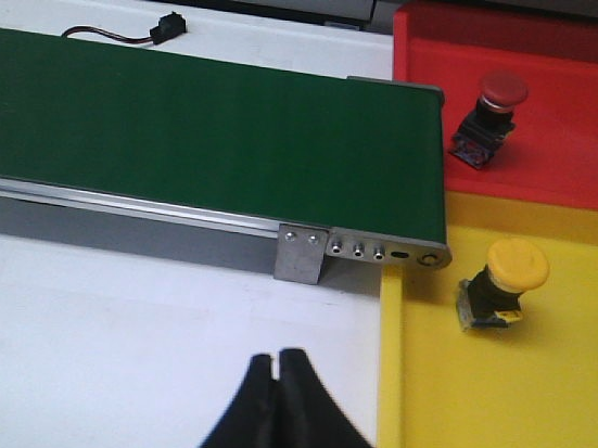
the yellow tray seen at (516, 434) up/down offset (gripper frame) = 16.4 cm down
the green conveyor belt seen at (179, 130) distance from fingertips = 30.4 cm
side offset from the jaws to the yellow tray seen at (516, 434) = 15.2 cm right
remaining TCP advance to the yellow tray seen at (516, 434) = 18.6 cm
